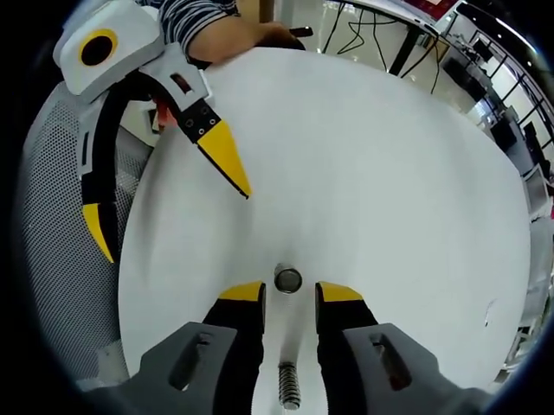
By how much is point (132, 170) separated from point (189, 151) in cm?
8.3

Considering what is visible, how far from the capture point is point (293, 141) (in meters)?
0.19

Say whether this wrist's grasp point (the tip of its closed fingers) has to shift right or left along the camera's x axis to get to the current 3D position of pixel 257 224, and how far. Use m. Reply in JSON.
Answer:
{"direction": "left", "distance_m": 0.027}

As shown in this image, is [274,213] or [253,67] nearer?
[274,213]

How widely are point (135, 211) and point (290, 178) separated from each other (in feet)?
0.58

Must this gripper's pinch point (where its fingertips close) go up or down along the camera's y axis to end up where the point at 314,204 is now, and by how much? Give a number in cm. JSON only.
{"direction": "up", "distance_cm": 6.2}

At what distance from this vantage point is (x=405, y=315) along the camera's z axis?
0.13 metres

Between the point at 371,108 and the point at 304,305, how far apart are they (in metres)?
0.26

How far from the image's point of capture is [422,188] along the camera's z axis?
0.579 ft

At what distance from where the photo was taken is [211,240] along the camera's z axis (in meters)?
0.15

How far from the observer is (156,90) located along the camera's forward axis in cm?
8.6

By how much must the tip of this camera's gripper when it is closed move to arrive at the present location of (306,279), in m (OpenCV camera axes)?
(0.015, 0.001, 0.019)

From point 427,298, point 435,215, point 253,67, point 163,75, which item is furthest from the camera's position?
point 253,67

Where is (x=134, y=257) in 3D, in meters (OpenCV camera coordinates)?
(-0.159, 0.056, 0.141)

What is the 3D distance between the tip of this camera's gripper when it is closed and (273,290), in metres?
0.02

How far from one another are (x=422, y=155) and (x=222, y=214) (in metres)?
0.26

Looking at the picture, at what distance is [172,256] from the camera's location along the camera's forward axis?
145mm

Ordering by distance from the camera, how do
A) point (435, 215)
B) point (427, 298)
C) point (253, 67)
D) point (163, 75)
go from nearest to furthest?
point (163, 75) < point (427, 298) < point (435, 215) < point (253, 67)

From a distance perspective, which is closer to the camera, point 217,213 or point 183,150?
point 217,213

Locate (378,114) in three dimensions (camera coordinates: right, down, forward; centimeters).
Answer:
(13.2, -12.6, 20.9)

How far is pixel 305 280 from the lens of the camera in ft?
0.47

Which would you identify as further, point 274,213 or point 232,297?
point 274,213

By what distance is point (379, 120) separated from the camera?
0.20m

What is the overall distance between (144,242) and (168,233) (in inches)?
1.32

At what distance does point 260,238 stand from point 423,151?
244mm

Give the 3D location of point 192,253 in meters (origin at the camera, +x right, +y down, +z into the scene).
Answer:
(-0.082, 0.044, 0.147)

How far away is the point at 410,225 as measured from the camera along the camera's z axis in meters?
0.16
